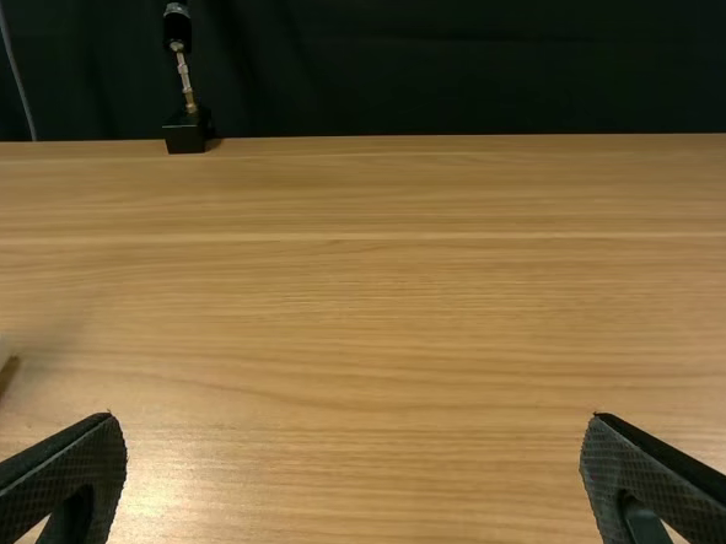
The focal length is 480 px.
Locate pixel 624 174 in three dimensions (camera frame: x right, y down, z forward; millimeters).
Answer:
(274, -102, 502)

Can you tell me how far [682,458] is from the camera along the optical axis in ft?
0.238

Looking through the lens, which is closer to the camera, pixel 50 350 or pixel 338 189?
pixel 50 350

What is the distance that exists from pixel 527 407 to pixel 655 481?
210 mm

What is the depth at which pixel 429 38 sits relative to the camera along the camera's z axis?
2.046 feet

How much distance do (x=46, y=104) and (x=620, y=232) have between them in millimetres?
808

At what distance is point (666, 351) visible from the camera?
30.5 centimetres

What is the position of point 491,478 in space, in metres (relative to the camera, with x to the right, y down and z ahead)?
(0.064, 0.103, 0.239)

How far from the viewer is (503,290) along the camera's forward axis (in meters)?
0.356

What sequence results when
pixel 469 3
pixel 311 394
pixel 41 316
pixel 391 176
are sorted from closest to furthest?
pixel 311 394 → pixel 41 316 → pixel 391 176 → pixel 469 3

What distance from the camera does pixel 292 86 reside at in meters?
0.673

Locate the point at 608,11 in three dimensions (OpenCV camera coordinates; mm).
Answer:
(305, -324, 589)

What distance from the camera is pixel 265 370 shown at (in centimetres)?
29.7

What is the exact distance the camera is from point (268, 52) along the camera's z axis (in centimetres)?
65.0

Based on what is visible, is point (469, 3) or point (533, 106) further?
point (533, 106)

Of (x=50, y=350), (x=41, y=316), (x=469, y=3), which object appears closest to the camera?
(x=50, y=350)

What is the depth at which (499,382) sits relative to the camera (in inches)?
11.32

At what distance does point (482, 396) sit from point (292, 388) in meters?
0.111

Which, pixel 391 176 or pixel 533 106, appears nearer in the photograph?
pixel 391 176

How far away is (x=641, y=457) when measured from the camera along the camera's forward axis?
76 mm

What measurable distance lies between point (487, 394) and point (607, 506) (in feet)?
0.648

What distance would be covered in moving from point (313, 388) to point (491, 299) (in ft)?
0.481

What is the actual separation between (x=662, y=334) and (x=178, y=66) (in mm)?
562
